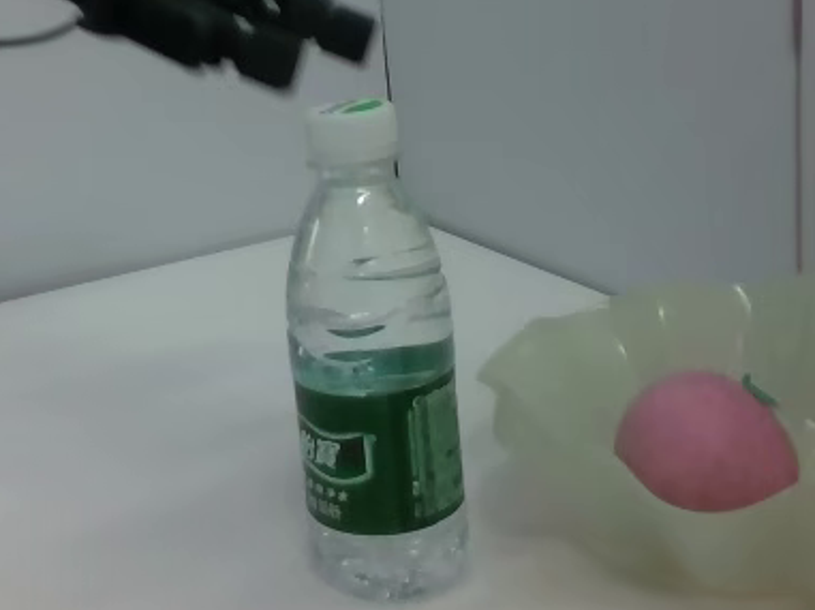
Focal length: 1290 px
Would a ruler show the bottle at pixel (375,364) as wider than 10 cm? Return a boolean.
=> false
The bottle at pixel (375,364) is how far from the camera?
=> 44.7 cm
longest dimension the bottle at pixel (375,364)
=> 18.1 cm
